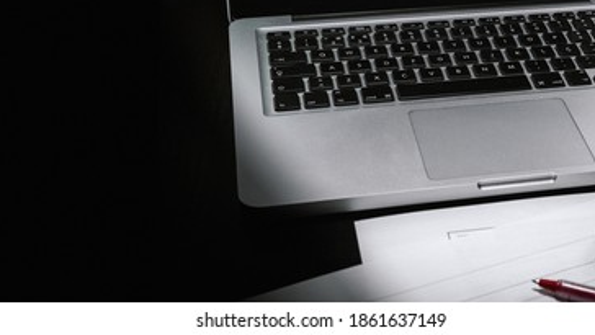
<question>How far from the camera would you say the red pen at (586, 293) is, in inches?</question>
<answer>23.6</answer>
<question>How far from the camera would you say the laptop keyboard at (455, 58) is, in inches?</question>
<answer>30.0</answer>
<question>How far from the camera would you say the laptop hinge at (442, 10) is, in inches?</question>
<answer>32.2</answer>
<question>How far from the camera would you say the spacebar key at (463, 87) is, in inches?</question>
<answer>28.8</answer>
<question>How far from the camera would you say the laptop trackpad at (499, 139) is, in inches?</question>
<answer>27.1</answer>
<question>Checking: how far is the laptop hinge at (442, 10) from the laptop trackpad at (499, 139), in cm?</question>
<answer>16.4</answer>
